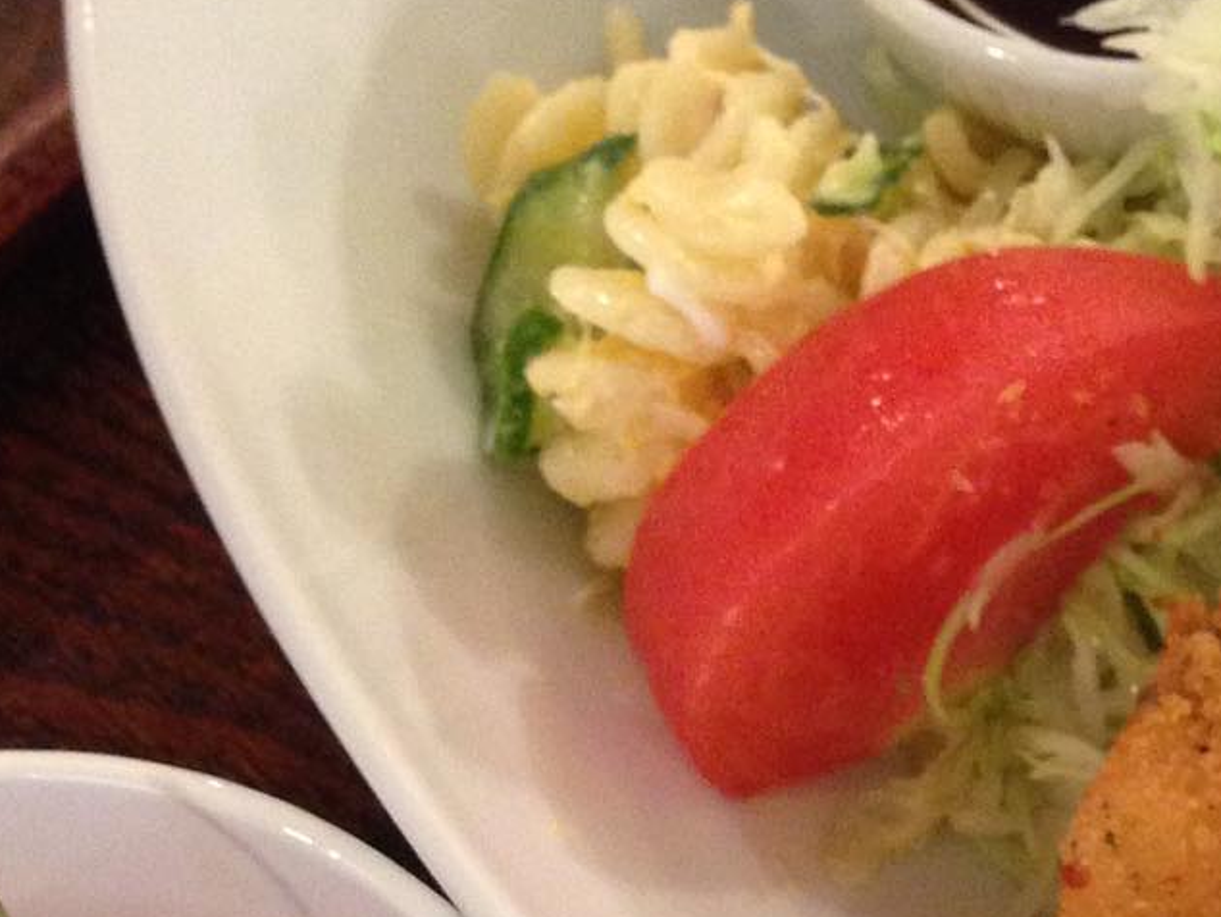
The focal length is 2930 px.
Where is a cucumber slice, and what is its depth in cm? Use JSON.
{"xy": [524, 286], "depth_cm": 23.5}
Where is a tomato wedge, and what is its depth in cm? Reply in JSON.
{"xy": [921, 490], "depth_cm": 21.8}
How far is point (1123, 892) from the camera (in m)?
0.203
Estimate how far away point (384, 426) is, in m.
0.229
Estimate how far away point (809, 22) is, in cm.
27.3
